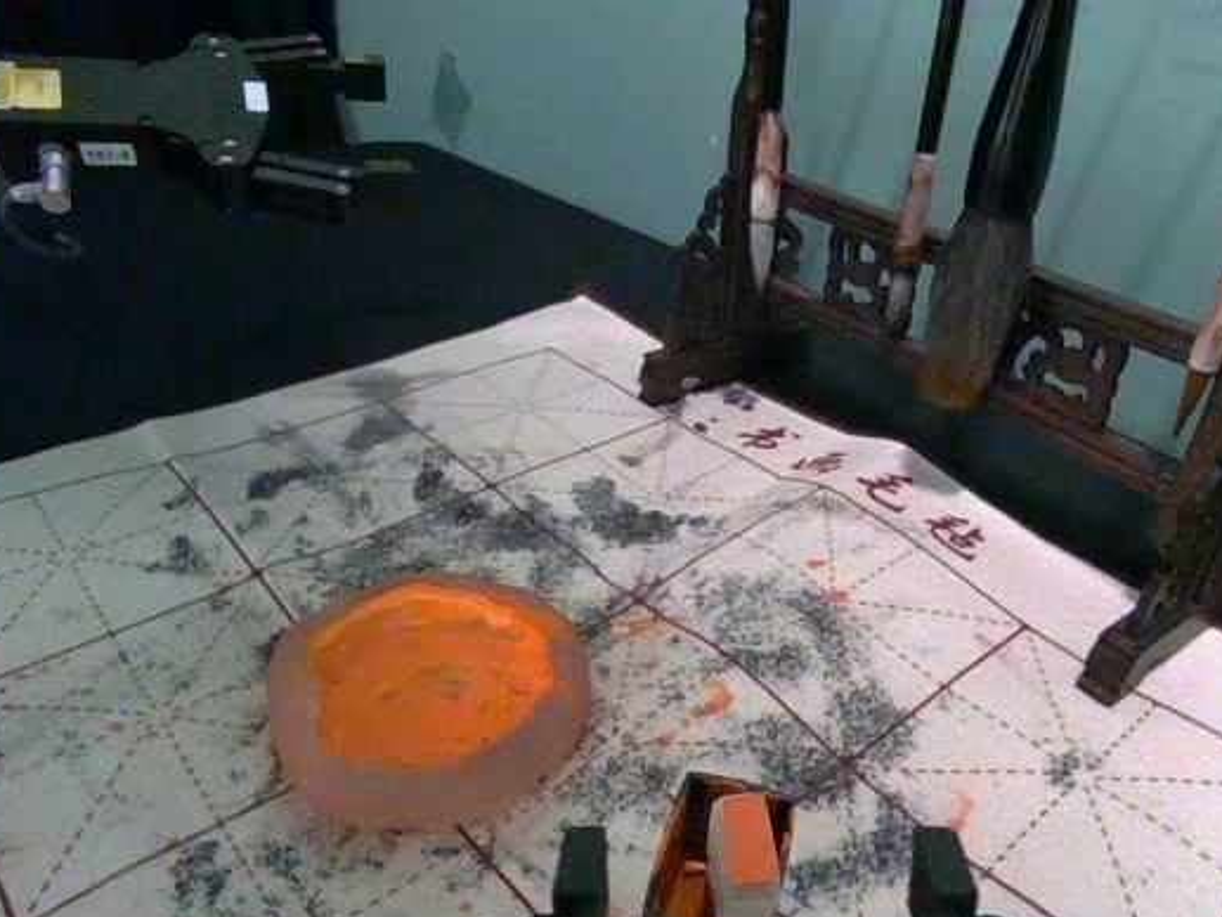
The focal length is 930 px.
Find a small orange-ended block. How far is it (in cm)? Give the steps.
Position in the image: (741, 840)
Edge pixels: (711, 866), (777, 860)
Size in pixels = √((777 − 711)² + (866 − 860)²) = 66 px
Physical size ≈ 1.3 cm
Depth = focal length × physical size / size in pixels = 930 × 1.3 / 66 = 18.3 cm
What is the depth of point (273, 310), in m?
0.521
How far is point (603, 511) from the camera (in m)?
0.380
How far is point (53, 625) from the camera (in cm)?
31.2
